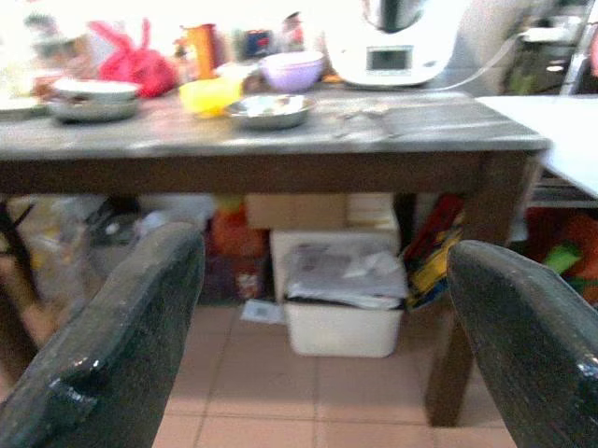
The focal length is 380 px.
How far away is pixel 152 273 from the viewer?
0.072 m

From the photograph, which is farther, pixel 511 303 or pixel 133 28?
pixel 133 28

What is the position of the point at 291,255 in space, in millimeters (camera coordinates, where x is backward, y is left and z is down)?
(-1111, 34, 101)

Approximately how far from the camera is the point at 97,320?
0.201 feet

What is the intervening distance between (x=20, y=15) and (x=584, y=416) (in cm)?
135.5

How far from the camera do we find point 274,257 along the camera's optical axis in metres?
1.208

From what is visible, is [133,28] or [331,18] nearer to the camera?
[331,18]

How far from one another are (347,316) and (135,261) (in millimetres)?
972

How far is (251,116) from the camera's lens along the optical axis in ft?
1.934

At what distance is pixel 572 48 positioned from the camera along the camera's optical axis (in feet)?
2.739

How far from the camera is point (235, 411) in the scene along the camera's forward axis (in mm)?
976

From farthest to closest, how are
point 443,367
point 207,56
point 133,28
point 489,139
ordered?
1. point 133,28
2. point 207,56
3. point 443,367
4. point 489,139

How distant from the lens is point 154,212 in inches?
50.91

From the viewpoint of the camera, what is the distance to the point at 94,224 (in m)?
1.283

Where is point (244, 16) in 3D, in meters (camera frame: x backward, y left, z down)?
(-1.130, 0.176, -0.616)

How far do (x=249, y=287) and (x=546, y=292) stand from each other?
50.30 inches

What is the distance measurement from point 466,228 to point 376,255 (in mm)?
404

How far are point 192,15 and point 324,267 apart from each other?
0.853 m

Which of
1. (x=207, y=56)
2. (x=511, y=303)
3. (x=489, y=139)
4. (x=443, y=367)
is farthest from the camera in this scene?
(x=207, y=56)

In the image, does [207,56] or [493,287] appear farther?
[207,56]

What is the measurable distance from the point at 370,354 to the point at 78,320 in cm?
112.5

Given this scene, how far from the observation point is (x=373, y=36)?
0.916 meters

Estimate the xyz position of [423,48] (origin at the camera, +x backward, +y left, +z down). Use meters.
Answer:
(-0.884, -0.285, -0.407)
